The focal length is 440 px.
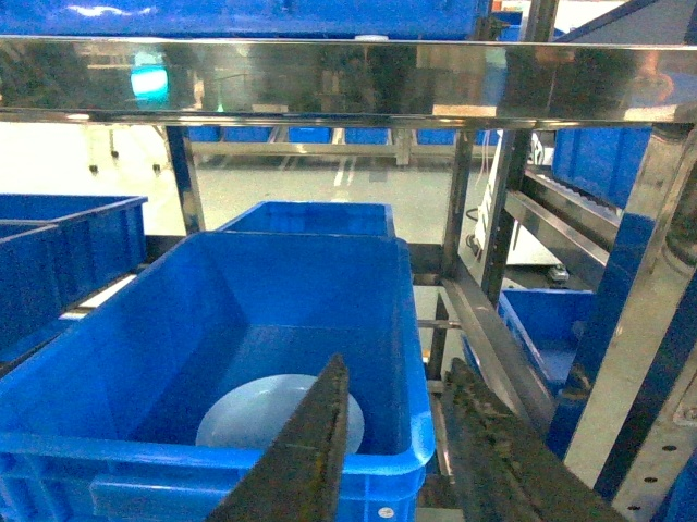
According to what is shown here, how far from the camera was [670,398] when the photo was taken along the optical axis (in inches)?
15.65

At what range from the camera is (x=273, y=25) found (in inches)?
11.44

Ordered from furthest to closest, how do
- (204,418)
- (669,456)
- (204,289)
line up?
(204,289) > (204,418) > (669,456)

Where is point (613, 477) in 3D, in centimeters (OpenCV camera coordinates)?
(27.3, 21.9, 46.0)

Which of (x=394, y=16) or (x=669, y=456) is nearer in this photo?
(x=394, y=16)

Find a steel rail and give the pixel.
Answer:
(349, 76)

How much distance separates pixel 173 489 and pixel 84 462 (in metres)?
0.063

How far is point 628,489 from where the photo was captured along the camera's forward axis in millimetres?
462

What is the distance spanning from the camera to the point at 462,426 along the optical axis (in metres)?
0.088

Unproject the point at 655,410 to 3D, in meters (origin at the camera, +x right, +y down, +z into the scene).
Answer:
(0.278, 0.129, 0.404)

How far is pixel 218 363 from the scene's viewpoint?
2.110ft

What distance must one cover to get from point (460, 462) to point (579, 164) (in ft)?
3.409

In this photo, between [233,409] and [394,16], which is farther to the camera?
[233,409]

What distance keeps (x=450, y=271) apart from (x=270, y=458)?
3.289 feet

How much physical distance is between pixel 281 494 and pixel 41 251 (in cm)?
89.6

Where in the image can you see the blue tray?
[316,283]

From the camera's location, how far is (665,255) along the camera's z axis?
11.91 inches

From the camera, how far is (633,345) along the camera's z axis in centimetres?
34.1

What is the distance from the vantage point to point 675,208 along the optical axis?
0.286 m
